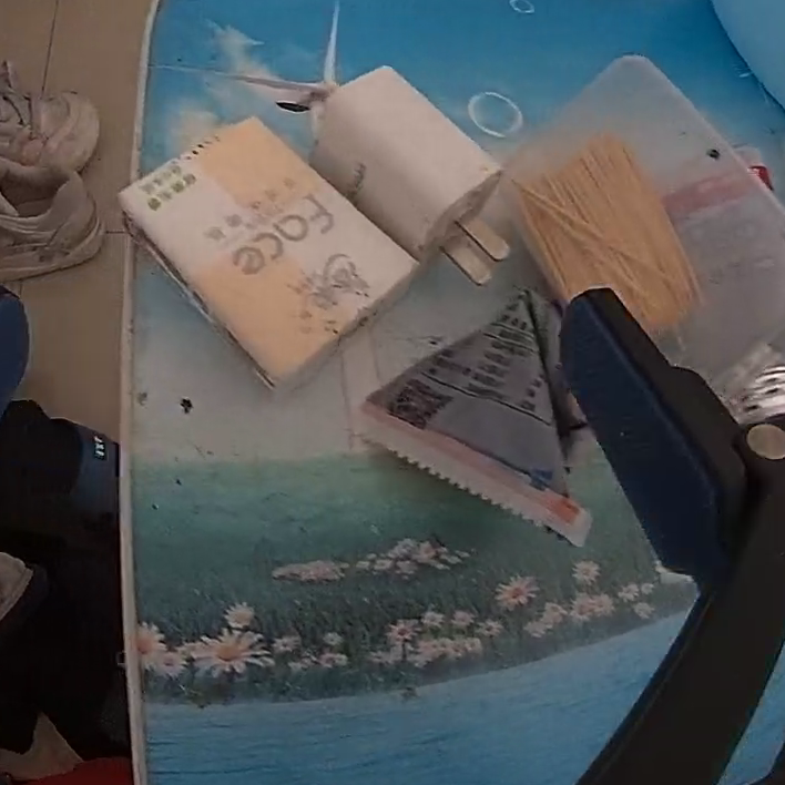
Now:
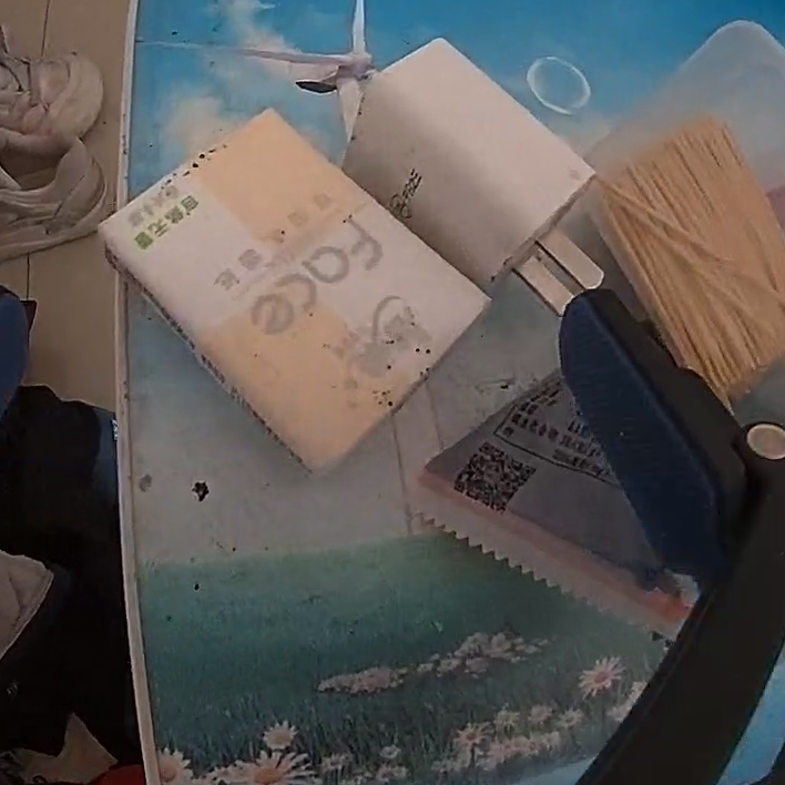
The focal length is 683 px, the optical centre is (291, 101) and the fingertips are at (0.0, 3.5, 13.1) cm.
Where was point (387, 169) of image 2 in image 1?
[341, 163]
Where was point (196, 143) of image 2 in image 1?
[196, 139]
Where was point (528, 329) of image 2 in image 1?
[455, 298]
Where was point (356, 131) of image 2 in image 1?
[319, 136]
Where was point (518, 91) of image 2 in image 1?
[457, 117]
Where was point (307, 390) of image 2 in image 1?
[271, 317]
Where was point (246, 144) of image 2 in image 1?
[234, 138]
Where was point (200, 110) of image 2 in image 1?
[198, 120]
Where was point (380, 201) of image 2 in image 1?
[335, 186]
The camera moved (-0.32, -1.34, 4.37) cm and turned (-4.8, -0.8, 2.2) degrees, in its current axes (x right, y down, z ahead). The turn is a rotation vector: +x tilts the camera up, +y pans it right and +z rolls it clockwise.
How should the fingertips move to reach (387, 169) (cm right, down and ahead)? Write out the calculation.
Same point in image 1: (341, 163)
Lens distortion: small
Without the rotation = (341, 163) rotated by (4.8, 0.8, -2.2) degrees = (352, 104)
Disparity in y = 104 − 169 = -65 px
Pixels from centre = 104 − 101 = 3 px
Depth = (focal length × move down − pixels from centre × move ahead) / disparity = (683 × (-1.34) − 3 × 4.37) / (-65) = (-915.22 − 13.11) / (-65) = -928.33 / (-65) = 14.3 cm
Right of the camera = (x − centre x) × depth / focal length = (387 − 291) × 14.3 / 683 = 2.0 cm
Down from the camera = (y − centre y) × depth / focal length = (169 − 101) × 14.3 / 683 = 1.4 cm
From the fingertips = (right, down, depth) − fingertips = (2.0, 1.4, 14.3) − (0.0, 3.5, 13.1) = (2.0, -2.1, 1.2) cm
Would the fingertips close on that exact spot? no
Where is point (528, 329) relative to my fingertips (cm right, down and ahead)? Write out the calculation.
Same point in image 1: (455, 298)
Lens distortion: too large to triangulate
Depth by eye ≈ 14.3 cm
Right of the camera ≈ 5.4 cm
Down from the camera ≈ 5.2 cm
From the fingertips = (right, down, depth) − fingertips = (5.4, 5.2, 14.3) − (0.0, 3.5, 13.1) = (5.4, 1.7, 1.2) cm
Would the fingertips close on that exact spot? no
